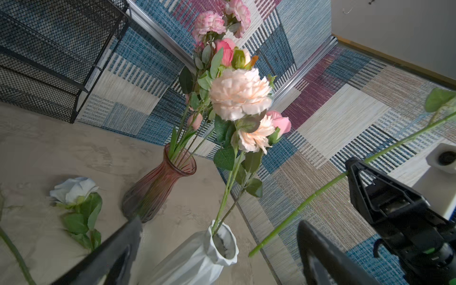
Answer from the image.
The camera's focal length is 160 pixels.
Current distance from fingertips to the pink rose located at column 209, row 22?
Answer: Looks like 37.6 centimetres.
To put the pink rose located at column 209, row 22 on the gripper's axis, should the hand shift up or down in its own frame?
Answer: To aim directly at the pink rose located at column 209, row 22, the end effector must shift, in its own frame, up.
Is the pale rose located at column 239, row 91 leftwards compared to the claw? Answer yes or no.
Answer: No
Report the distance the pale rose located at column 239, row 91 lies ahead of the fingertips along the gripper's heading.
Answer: Approx. 10.4 centimetres.
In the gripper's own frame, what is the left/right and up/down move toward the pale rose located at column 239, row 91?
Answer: The gripper should go 2.3 centimetres to the right and 5.4 centimetres up.
